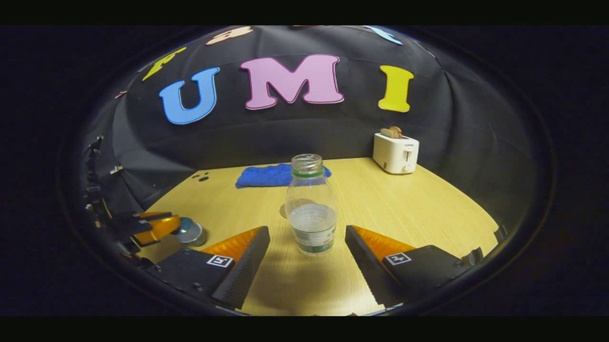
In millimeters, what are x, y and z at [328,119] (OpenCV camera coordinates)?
(120, -331, 623)

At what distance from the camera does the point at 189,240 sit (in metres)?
0.249

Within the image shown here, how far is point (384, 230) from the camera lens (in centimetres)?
30.6

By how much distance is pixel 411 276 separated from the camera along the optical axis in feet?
0.169

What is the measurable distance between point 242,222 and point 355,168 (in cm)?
50.2

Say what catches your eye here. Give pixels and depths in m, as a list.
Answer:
- grey teacup (195, 236): 0.261 m

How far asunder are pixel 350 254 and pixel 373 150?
2.014 feet

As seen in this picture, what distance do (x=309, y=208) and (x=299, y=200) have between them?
15 millimetres

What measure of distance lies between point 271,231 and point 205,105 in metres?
0.665

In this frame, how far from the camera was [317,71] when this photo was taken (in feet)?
1.556

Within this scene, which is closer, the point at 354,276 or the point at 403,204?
the point at 354,276

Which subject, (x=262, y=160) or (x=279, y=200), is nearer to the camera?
(x=279, y=200)

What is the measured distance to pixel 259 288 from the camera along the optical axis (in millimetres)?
201

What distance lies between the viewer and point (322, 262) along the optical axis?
24.9 centimetres

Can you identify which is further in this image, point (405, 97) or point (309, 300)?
point (405, 97)

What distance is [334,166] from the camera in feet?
2.226

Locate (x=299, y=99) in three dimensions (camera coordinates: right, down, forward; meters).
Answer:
(-0.004, -0.409, 0.558)

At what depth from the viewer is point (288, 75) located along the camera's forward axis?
48.2 cm
